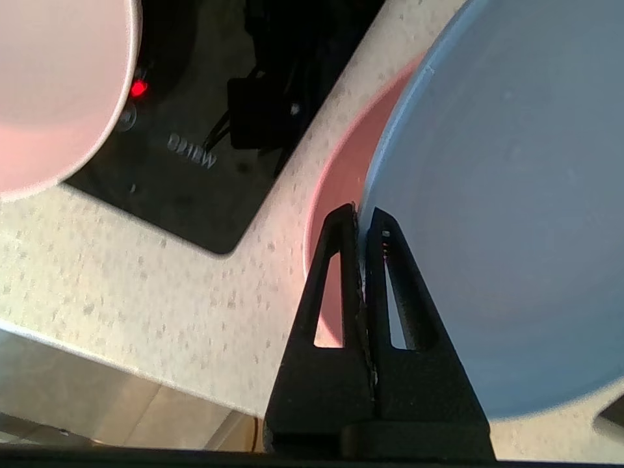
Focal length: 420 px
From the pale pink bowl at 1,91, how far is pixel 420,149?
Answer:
6.3 in
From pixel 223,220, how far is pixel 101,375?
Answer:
56.9 in
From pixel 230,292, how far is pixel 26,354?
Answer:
57.3 in
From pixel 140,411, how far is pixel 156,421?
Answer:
2.9 in
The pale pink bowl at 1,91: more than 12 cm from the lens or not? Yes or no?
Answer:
Yes
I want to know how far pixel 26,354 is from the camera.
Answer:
52.7 in
